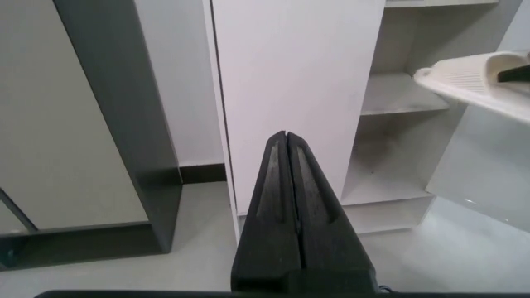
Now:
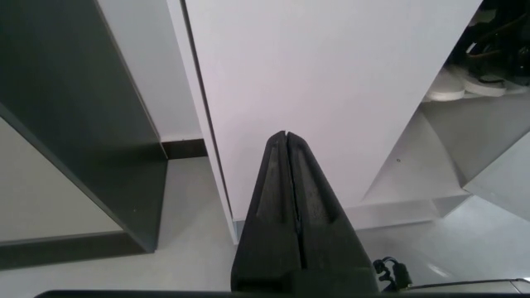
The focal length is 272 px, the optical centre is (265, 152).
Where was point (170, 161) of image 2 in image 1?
[184, 186]
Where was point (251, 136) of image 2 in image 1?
[252, 129]
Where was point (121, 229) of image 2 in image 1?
[148, 220]
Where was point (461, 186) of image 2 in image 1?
[424, 189]
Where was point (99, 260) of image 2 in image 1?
[120, 261]
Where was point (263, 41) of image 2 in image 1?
[259, 61]
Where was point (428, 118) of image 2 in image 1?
[395, 142]
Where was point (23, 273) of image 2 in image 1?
[55, 271]
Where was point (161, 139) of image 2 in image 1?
[179, 164]
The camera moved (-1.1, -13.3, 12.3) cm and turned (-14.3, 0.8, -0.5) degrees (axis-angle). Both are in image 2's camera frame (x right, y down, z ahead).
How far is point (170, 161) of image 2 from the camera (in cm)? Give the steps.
Match in image 1: (184, 186)
Lens distortion: small
With the camera's turn undone = (184, 186) rotated by (14.3, -0.8, 0.5) degrees = (180, 117)
Shift in y = 117 - 161 = -44 px
Pixels from centre = 117 - 152 = -35 px
Depth = (focal length × move down - pixels from centre × move ahead) / shift = (272 × (-13.3) - (-35) × 12.3) / (-44) = (-3617.6 - (-430.5)) / (-44) = -3187.1 / (-44) = 72.4 cm
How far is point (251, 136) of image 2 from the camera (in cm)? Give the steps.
Match in image 1: (252, 129)
Lens distortion: small
With the camera's turn undone = (252, 129) rotated by (14.3, -0.8, 0.5) degrees = (248, 57)
Shift in y = 57 - 136 = -79 px
Pixels from centre = 57 - 152 = -95 px
Depth = (focal length × move down - pixels from centre × move ahead) / shift = (272 × (-13.3) - (-95) × 12.3) / (-79) = (-3617.6 - (-1168.5)) / (-79) = -2449.1 / (-79) = 31.0 cm
